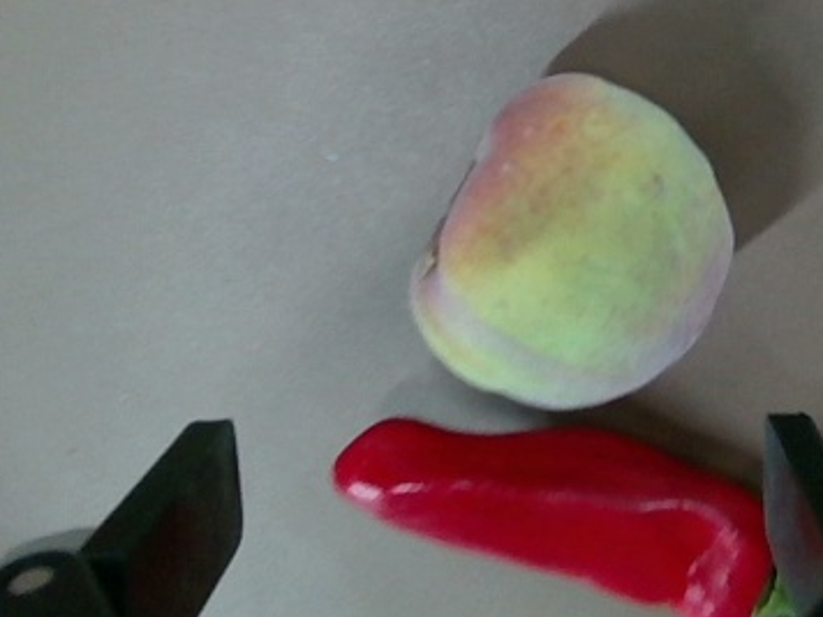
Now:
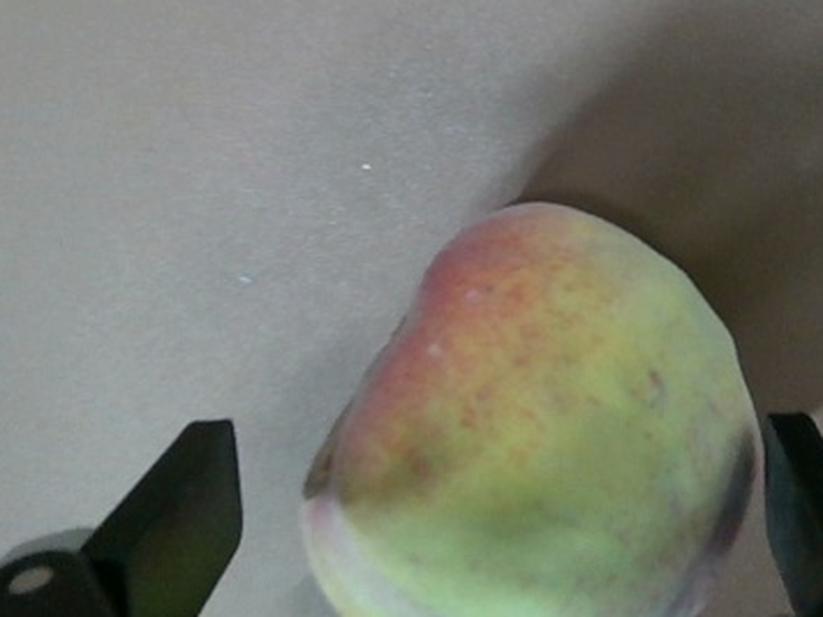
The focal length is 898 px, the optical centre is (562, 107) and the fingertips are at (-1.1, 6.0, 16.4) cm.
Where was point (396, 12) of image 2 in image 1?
out of view
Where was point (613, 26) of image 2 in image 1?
out of view
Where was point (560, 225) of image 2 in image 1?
[585, 85]
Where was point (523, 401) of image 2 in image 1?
[570, 194]
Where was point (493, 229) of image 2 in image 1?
[537, 91]
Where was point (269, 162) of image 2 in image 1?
[349, 64]
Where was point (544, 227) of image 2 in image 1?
[573, 87]
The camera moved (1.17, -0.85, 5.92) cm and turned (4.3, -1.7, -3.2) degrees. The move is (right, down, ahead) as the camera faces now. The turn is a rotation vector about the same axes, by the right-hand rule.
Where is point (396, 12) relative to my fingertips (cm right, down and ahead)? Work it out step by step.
In image 1: out of view, so can't triangulate
Depth ≈ 17.7 cm
Right of the camera = (x − centre x) × depth / focal length = (396 − 562) × 17.7 / 898 = -3.3 cm
Down from the camera = (y − centre y) × depth / focal length = (12 − 107) × 17.7 / 898 = -1.9 cm
Offset = (right, down, depth) − fingertips = (-3.3, -1.9, 17.7) − (-1.1, 6.0, 16.4) = (-2.2, -7.9, 1.3) cm
Would closing now pinch that exact spot? no
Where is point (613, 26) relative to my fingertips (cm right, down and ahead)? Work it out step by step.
In image 1: out of view, so can't triangulate
Depth ≈ 16.6 cm
Right of the camera = (x − centre x) × depth / focal length = (613 − 562) × 16.6 / 898 = 0.9 cm
Down from the camera = (y − centre y) × depth / focal length = (26 − 107) × 16.6 / 898 = -1.5 cm
Offset = (right, down, depth) − fingertips = (0.9, -1.5, 16.6) − (-1.1, 6.0, 16.4) = (2.0, -7.5, 0.2) cm
Would closing now pinch that exact spot? no
